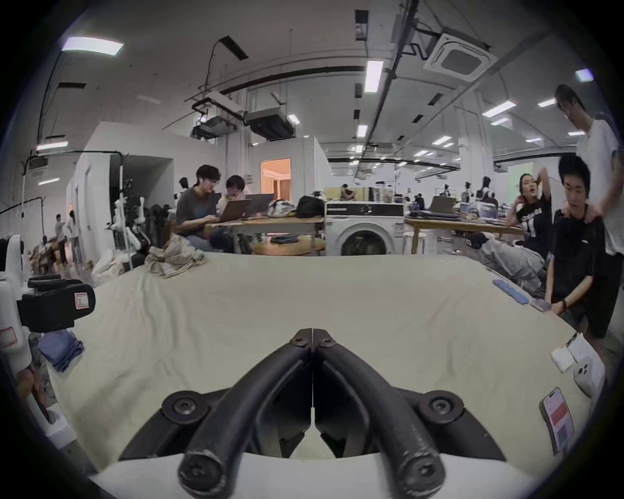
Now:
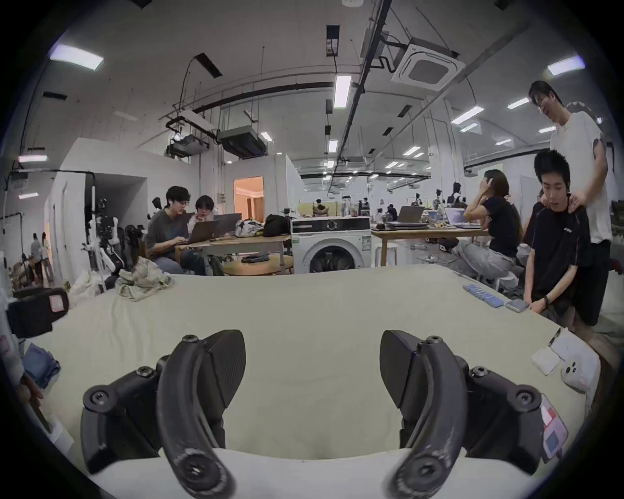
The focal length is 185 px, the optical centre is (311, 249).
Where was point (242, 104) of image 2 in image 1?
[270, 86]
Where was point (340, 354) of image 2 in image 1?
[385, 335]
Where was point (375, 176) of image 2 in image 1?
[403, 164]
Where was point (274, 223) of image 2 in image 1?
[308, 205]
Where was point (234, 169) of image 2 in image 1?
[262, 151]
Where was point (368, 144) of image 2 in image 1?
[397, 130]
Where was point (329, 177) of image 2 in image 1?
[356, 162]
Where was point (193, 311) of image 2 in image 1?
[230, 287]
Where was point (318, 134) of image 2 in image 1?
[347, 118]
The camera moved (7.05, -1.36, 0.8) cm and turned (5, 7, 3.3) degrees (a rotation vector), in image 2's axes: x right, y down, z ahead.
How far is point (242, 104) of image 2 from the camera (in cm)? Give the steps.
Match in image 1: (270, 86)
Lens distortion: too large to triangulate
Depth ≈ 466.3 cm
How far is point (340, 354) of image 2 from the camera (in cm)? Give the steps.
Match in image 1: (385, 335)
Lens distortion: too large to triangulate
Depth ≈ 36.4 cm
